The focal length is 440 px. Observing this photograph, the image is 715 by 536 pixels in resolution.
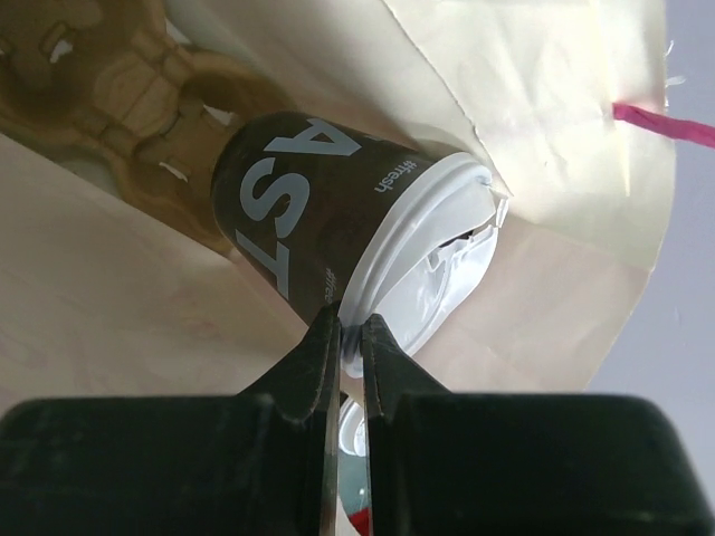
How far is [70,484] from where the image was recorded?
0.030 metres

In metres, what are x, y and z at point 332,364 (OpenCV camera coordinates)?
(-0.006, 0.023, 0.102)

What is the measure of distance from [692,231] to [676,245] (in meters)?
0.021

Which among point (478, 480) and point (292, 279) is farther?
point (292, 279)

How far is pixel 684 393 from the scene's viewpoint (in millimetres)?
511

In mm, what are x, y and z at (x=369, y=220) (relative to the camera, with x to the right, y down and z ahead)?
(3, -14, 134)

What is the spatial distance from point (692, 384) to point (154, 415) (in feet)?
2.072

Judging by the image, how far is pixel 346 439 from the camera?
0.374m

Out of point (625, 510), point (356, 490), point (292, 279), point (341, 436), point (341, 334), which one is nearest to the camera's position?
point (625, 510)

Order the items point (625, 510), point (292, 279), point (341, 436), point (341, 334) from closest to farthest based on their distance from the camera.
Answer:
1. point (625, 510)
2. point (341, 334)
3. point (292, 279)
4. point (341, 436)

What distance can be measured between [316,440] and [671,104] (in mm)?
574

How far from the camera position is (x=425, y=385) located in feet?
0.270

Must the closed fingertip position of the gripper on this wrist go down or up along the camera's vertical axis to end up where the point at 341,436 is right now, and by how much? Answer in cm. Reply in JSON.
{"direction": "down", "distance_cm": 12.6}

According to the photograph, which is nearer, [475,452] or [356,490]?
[475,452]

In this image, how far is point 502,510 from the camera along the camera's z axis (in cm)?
2.9

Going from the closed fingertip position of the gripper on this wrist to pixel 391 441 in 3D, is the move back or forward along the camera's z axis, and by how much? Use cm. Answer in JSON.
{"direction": "back", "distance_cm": 10.4}

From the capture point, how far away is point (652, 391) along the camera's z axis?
535mm

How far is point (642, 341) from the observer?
53.5cm

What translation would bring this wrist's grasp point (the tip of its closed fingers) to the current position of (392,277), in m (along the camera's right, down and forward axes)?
(0.013, -0.015, -0.016)

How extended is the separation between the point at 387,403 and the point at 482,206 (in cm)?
9.9

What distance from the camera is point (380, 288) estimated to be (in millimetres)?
132

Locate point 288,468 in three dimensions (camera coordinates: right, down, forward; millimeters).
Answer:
(-9, 25, 54)

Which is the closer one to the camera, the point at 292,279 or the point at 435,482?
the point at 435,482

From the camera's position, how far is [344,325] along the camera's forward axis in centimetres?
13.2

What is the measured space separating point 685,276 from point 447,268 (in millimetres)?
471

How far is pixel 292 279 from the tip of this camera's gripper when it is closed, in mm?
26
